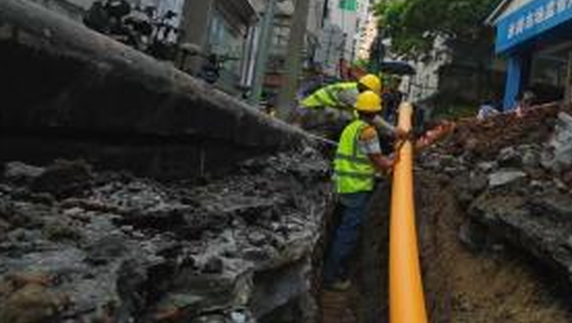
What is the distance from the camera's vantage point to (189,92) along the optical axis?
2.98m

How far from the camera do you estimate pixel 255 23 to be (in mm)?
24212

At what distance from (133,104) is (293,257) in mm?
906

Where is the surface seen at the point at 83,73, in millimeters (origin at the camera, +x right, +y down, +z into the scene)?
(-627, -285, 2125)

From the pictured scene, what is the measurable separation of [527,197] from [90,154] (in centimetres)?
248

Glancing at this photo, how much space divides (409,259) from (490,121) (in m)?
4.87

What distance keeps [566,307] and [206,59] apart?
583 cm

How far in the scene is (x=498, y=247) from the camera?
3.79 metres

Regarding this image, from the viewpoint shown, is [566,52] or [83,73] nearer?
[83,73]

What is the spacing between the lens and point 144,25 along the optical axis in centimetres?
592

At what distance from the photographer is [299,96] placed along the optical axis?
1680cm

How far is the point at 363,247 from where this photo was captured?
22.3 feet

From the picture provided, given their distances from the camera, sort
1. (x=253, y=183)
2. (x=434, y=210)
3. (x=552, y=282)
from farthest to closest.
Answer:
(x=434, y=210) > (x=253, y=183) > (x=552, y=282)

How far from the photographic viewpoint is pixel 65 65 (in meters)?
2.03

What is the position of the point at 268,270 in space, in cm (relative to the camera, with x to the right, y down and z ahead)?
(-5, 40, 242)

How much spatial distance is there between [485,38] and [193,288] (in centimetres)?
2075

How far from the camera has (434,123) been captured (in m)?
17.4

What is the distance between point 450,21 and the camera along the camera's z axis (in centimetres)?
2034

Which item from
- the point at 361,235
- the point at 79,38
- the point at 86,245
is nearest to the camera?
the point at 86,245

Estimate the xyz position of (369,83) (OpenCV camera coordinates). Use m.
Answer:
(0.93, -0.85, 6.82)

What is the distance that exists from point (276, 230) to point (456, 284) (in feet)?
5.83

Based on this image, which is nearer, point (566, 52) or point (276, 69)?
point (566, 52)

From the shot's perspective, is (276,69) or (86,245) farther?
(276,69)
